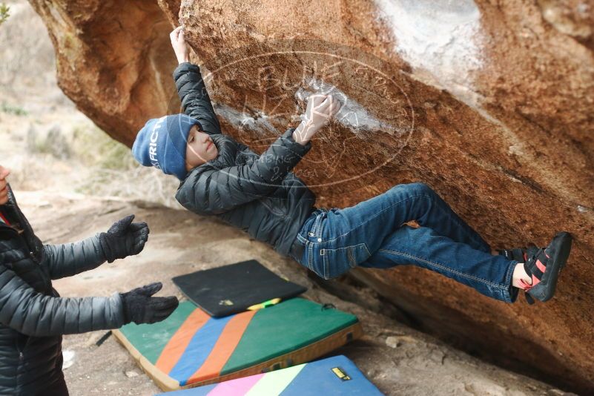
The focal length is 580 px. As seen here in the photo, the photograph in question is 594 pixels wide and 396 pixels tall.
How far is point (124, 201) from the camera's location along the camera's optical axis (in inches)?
232

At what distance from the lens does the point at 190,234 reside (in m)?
4.82

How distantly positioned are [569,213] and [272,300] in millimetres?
1896

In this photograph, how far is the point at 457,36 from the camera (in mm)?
1716

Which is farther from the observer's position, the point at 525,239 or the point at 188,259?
the point at 188,259

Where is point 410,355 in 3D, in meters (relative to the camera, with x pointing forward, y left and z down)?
(3.17, -0.62, 0.86)

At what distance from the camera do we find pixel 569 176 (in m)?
1.91

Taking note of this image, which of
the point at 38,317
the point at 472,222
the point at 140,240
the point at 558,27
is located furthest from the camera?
the point at 472,222

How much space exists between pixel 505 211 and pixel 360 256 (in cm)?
64

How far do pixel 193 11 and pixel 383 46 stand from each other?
104cm

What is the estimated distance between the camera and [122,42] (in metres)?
4.09

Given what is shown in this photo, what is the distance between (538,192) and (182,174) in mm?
1332

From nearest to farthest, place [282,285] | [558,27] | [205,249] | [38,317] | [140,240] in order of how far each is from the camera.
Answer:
[558,27] < [38,317] < [140,240] < [282,285] < [205,249]

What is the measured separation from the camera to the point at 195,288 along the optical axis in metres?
3.69

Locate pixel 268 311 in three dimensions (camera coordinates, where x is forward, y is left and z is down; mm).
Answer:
(3404, 169, 660)

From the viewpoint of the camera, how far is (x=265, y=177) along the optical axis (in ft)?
6.84

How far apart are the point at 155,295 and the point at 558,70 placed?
3.03m

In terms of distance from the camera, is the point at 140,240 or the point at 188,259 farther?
the point at 188,259

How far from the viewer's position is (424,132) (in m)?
2.20

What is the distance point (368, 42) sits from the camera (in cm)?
193

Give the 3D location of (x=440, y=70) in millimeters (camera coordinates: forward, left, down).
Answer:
(1809, -446, -395)

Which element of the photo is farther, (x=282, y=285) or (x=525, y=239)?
(x=282, y=285)

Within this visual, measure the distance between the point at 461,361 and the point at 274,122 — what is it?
5.42 ft
